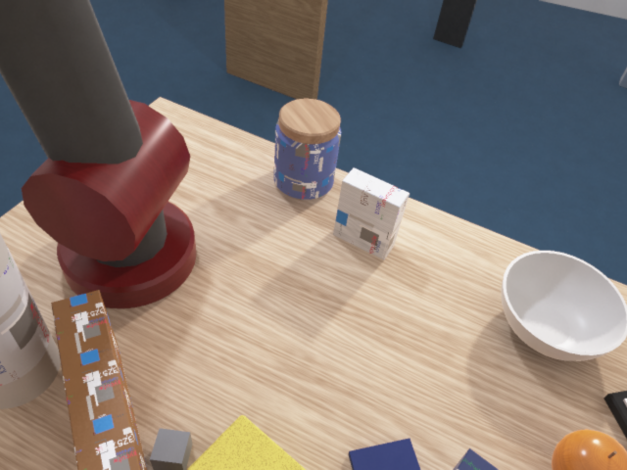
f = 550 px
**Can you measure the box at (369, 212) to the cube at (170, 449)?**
30.4 cm

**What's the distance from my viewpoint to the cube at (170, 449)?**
44.7 cm

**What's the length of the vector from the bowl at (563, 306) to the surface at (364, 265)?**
22.6 cm

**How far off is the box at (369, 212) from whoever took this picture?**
59.7 cm

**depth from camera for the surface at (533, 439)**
50.4 cm

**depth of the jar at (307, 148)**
62.3 cm

